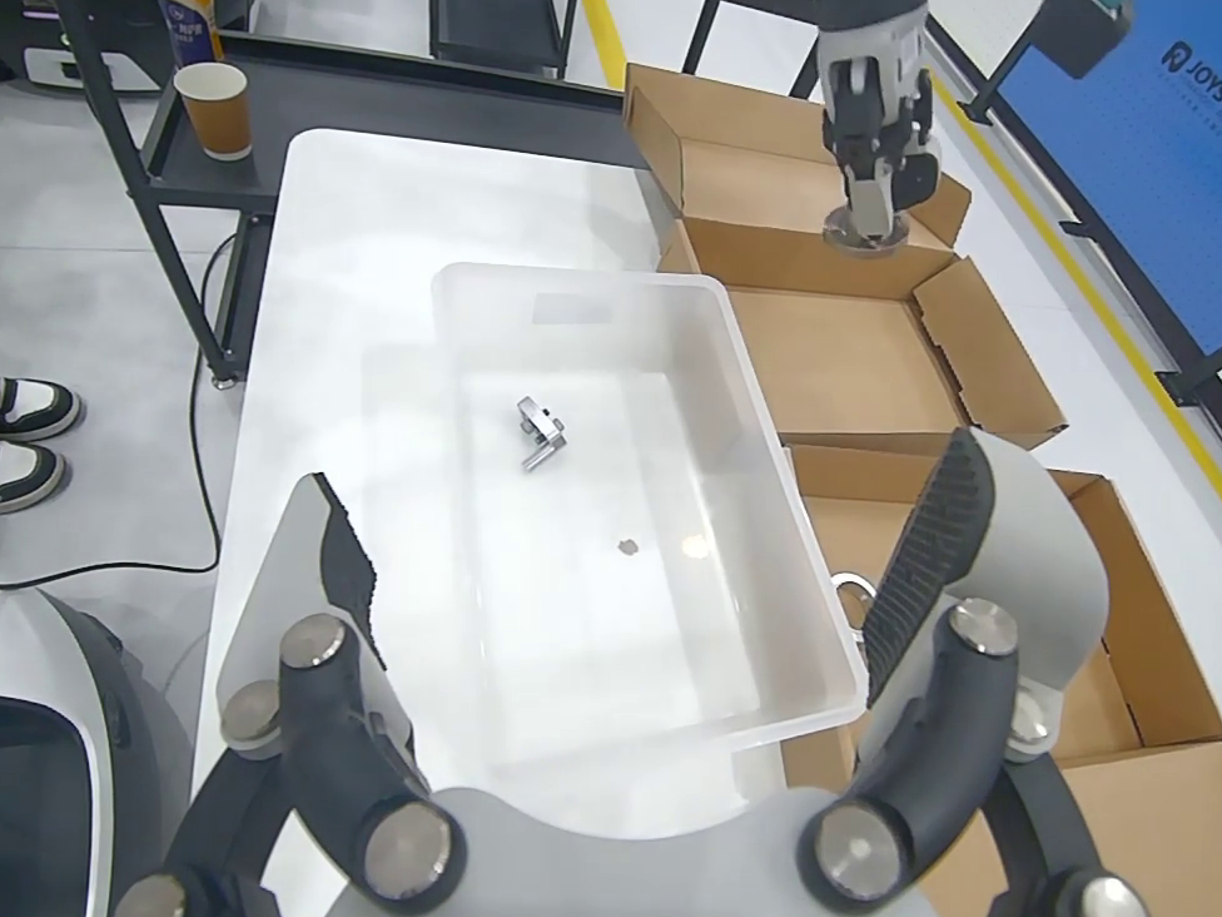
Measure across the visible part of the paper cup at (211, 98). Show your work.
Physical span ≈ 10.9 cm
Edge pixels: (209, 63), (217, 159)
Span in the image = sqrt((217 - 209)^2 + (159 - 63)^2) = 96 px
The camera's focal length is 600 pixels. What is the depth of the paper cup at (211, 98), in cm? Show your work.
Depth = focal length * physical span / span in the image = 600 * 10.9 / 96 = 68.1 cm
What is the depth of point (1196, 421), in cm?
174.1
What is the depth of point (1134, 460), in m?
1.542
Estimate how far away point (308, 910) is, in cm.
24.8
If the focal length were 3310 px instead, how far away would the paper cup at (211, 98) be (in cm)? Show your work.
Depth = focal length * physical span / span in the image = 3310 * 10.9 / 96 = 375.8 cm
